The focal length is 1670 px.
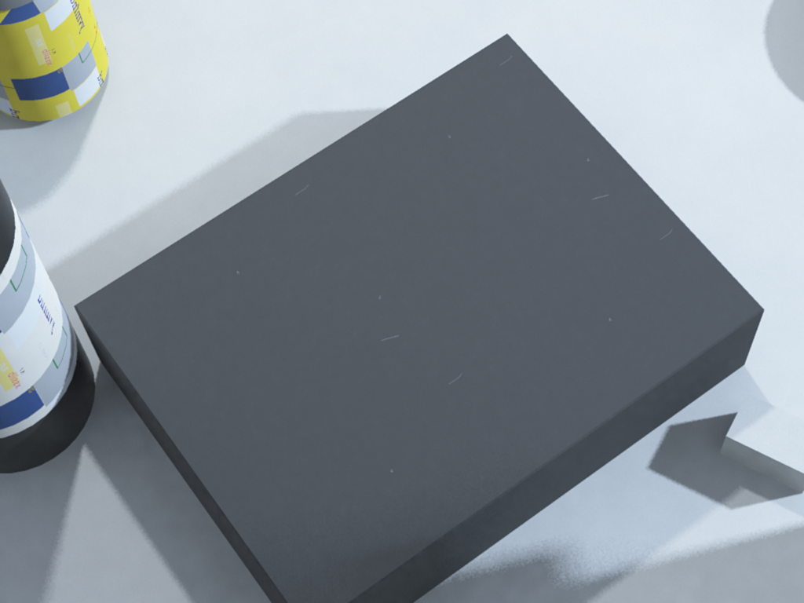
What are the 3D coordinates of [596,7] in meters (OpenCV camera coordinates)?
(0.098, -0.149, 0.844)

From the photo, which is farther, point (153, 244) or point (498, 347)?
point (153, 244)

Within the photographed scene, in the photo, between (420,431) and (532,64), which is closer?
(420,431)

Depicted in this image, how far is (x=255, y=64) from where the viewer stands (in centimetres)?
83.6

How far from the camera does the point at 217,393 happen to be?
2.274 ft

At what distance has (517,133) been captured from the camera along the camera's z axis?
0.744 meters

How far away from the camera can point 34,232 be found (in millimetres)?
797

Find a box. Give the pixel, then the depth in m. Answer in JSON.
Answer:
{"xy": [419, 336], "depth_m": 0.702}

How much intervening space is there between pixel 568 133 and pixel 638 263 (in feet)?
0.233

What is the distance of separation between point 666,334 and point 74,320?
10.81 inches

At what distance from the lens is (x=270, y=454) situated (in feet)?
2.231

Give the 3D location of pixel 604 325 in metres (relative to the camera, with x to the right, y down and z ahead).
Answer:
(0.085, 0.010, 0.701)

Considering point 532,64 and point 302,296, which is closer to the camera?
point 302,296

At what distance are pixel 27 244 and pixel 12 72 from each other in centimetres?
16.6

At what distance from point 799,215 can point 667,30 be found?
4.74 inches

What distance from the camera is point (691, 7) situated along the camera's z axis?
84.2 cm

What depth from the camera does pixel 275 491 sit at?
2.208 feet

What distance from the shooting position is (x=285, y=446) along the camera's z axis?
682 millimetres
